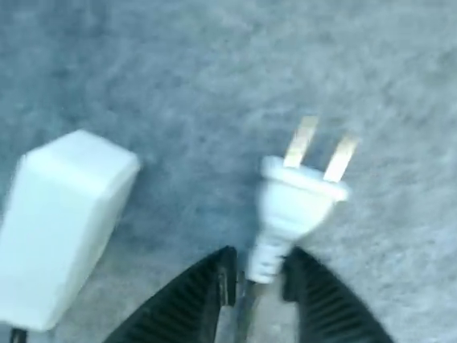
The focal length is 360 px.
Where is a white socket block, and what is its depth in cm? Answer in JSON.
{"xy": [64, 225], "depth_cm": 8.5}
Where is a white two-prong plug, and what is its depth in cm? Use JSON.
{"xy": [302, 189], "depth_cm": 9.7}
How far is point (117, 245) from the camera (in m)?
0.117
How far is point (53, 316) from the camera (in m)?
0.095
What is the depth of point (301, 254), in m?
0.113
